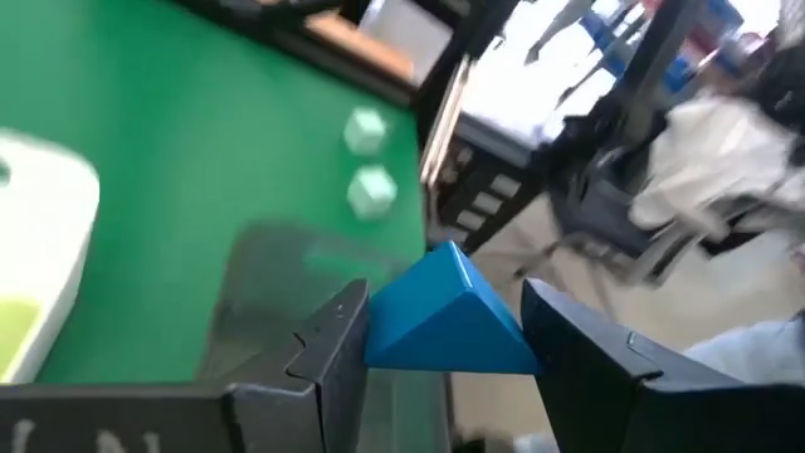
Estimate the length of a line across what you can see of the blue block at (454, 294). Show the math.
True size ~ 2.9 cm
Endpoints: (452, 370), (456, 246)
Apparent size = sqrt((456 - 452)**2 + (370 - 246)**2) = 124 px
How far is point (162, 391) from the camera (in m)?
0.036
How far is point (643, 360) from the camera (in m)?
0.062
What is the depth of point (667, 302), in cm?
238.2
